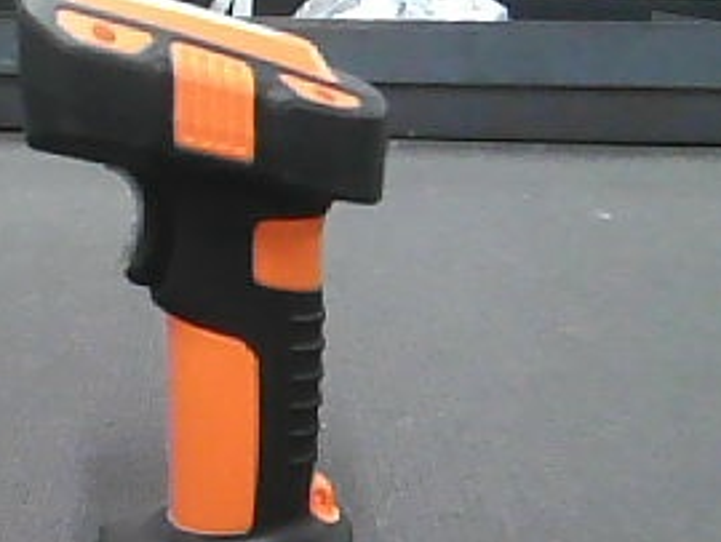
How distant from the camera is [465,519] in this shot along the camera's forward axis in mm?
459

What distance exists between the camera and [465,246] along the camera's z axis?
748 millimetres

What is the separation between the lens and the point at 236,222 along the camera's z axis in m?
0.351

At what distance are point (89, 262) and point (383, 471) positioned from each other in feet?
0.861

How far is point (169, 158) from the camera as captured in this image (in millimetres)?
325

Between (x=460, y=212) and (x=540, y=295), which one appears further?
(x=460, y=212)

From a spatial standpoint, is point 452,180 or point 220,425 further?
point 452,180

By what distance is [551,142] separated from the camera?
0.979m

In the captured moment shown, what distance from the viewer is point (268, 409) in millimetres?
373

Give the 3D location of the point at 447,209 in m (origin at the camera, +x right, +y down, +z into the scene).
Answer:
(0.052, -0.037, 0.811)

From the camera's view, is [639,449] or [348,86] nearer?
[348,86]

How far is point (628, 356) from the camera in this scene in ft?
1.995

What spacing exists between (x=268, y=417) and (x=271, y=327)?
28 millimetres

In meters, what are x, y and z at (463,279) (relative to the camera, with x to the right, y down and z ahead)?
(0.053, 0.005, 0.696)

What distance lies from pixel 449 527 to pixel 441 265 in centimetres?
27.8

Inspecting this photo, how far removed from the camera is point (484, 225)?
786 millimetres

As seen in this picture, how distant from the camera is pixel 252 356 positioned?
0.367 meters

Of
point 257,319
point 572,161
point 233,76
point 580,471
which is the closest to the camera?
point 233,76

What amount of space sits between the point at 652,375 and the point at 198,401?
279 mm

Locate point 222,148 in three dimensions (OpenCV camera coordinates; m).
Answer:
(-0.034, -0.030, 0.326)

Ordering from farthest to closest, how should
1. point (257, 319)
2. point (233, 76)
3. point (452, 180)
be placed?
1. point (452, 180)
2. point (257, 319)
3. point (233, 76)

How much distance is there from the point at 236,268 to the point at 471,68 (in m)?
0.637

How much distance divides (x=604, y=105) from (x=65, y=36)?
2.355ft
